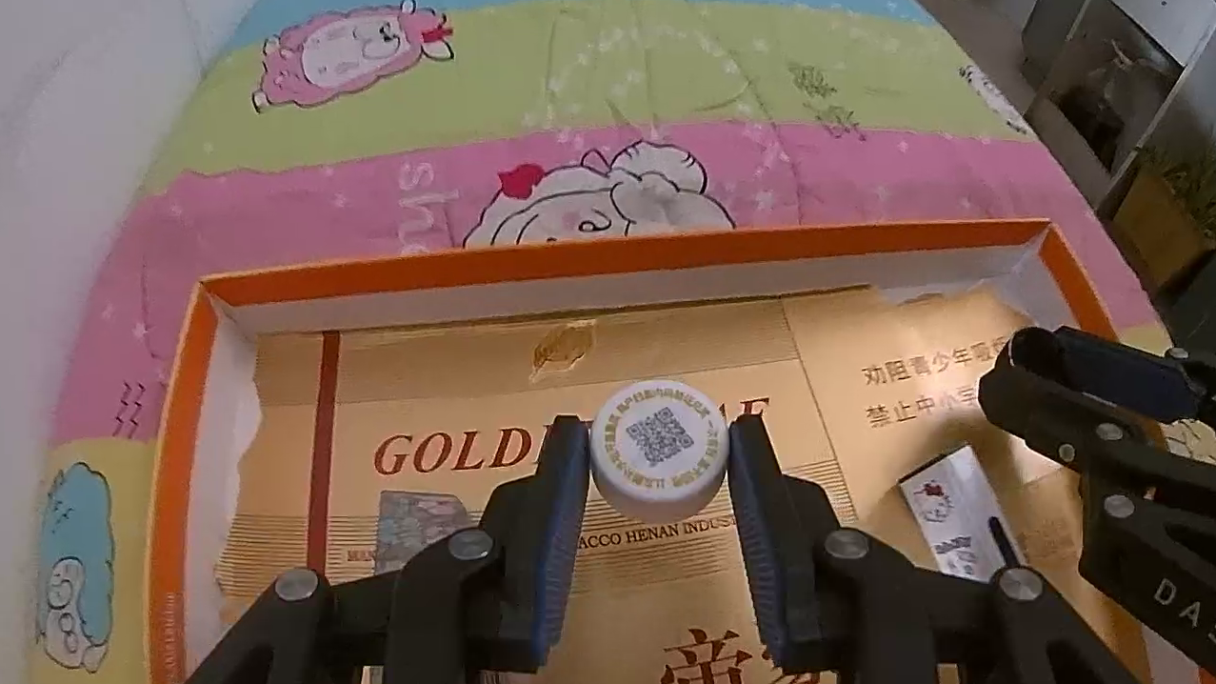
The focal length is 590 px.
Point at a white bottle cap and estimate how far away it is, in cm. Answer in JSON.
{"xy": [661, 459], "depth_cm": 11.5}
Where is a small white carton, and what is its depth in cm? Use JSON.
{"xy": [958, 506], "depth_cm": 12.9}
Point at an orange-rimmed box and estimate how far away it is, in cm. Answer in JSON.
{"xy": [610, 257], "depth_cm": 16.6}
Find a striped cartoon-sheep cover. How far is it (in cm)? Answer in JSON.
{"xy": [591, 72], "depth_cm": 26.7}
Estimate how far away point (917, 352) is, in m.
0.185
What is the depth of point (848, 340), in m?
0.186
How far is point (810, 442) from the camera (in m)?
0.162
